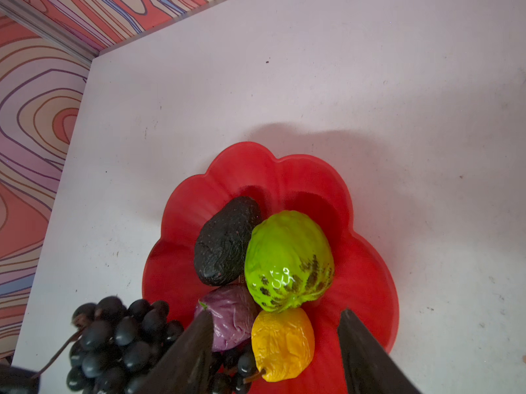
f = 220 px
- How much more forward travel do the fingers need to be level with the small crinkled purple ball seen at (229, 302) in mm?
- about 77 millimeters
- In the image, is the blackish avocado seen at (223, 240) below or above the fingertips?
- above
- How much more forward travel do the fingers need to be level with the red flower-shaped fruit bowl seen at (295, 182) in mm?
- about 130 millimeters
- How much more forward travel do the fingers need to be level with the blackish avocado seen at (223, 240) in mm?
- about 106 millimeters
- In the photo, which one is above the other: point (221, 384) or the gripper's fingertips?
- the gripper's fingertips
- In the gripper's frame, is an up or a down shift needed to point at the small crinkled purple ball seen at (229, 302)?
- down
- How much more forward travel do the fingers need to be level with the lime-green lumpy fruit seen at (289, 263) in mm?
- about 55 millimeters
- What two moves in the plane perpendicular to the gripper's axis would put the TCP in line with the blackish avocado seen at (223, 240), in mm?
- 47 millimeters left / 40 millimeters down
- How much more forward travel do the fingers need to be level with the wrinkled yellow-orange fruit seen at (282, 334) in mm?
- about 49 millimeters
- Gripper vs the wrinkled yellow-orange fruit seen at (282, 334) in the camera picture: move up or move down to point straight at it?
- down
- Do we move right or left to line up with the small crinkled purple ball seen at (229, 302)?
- left
